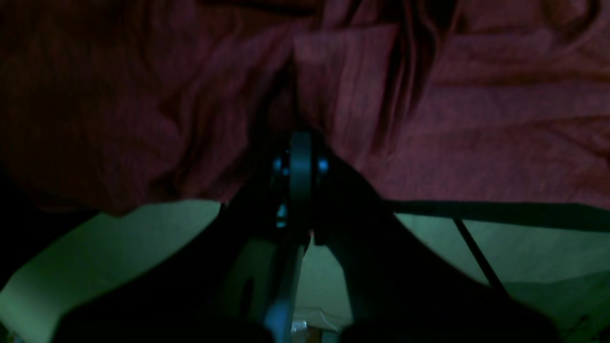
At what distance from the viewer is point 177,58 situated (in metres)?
0.117

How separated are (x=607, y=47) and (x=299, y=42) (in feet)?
0.432

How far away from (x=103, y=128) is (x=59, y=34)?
0.146 feet

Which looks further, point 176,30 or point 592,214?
point 592,214

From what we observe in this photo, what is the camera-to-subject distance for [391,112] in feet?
0.403

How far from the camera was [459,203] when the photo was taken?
6.17 inches

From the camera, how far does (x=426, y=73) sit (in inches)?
4.45

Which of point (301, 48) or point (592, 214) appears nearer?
point (301, 48)

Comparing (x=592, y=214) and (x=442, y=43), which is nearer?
(x=442, y=43)

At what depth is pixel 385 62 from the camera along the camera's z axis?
11.6 cm

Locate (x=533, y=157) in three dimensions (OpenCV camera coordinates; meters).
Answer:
(0.118, -0.007, 0.134)

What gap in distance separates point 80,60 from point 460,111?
180mm

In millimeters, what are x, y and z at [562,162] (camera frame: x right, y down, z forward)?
(134, -5, 135)

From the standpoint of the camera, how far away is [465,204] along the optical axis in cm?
15.8

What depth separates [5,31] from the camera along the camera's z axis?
118 mm

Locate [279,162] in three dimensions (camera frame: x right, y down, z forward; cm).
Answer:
(-0.9, -0.3, 9.1)

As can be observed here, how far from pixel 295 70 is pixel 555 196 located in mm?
159

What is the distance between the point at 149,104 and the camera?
0.127 meters

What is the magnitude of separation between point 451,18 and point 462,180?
0.267ft

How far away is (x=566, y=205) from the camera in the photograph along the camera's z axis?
158mm

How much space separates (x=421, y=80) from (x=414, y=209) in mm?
82
